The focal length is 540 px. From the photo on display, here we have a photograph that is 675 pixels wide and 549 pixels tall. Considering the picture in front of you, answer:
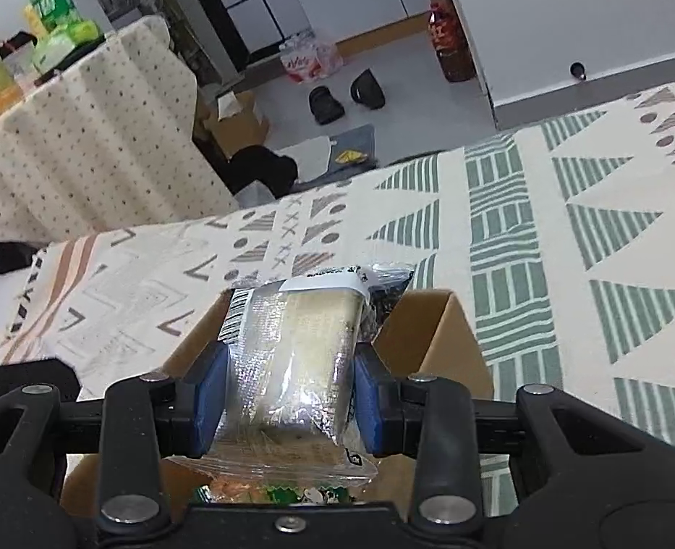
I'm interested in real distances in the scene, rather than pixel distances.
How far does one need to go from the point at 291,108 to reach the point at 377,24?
0.667m

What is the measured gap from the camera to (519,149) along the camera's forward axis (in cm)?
49.5

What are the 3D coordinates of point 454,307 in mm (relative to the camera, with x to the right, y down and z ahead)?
(55, 16, 251)

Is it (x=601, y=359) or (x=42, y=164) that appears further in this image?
(x=42, y=164)

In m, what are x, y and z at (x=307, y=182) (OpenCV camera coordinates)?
(-0.093, -0.293, 1.704)

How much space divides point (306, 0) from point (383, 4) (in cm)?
39.1

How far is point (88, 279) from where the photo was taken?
27.24 inches

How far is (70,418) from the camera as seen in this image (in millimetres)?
85

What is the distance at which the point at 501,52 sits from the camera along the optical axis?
134.3 centimetres

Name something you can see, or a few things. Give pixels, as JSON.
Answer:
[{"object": "clear-wrapped pale cake packet", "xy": [297, 362]}]

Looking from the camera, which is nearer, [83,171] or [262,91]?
[83,171]

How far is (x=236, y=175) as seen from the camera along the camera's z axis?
1.621 m

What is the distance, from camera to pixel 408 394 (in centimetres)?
10.1

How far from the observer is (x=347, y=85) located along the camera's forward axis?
7.370ft

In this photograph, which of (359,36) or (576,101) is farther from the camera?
(359,36)

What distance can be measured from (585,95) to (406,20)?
1.377 meters

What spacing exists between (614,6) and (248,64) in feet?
8.296

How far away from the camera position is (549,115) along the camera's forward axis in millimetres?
1397
